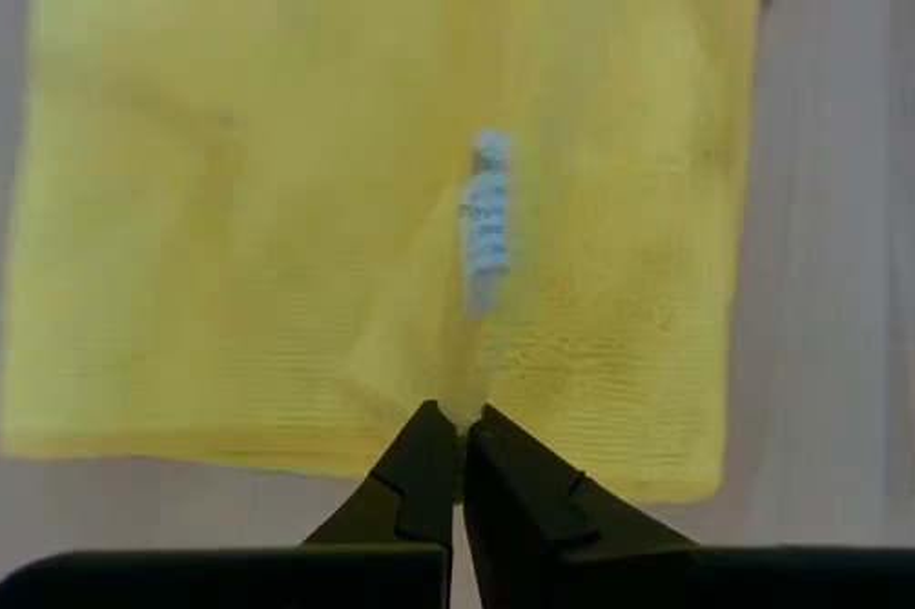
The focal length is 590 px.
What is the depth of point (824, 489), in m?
0.148
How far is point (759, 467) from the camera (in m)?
0.149
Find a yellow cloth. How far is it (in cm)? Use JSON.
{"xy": [237, 327], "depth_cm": 14.1}
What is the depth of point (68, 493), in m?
0.158
